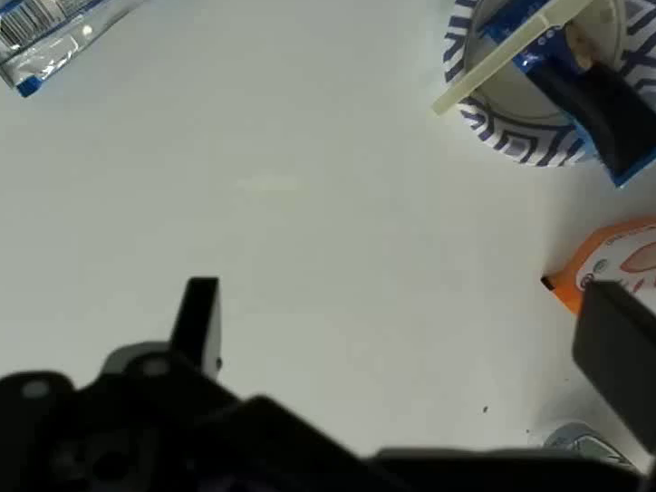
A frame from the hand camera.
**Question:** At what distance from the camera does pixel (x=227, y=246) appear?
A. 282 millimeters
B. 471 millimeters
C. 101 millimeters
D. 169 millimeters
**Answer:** B

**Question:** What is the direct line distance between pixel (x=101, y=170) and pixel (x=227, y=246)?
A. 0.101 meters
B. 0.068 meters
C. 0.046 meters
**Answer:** A

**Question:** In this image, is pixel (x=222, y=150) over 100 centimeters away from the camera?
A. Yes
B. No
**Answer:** B

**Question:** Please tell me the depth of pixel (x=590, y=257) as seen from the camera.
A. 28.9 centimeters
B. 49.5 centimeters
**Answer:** B

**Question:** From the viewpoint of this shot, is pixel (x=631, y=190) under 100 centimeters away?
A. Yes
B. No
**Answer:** A

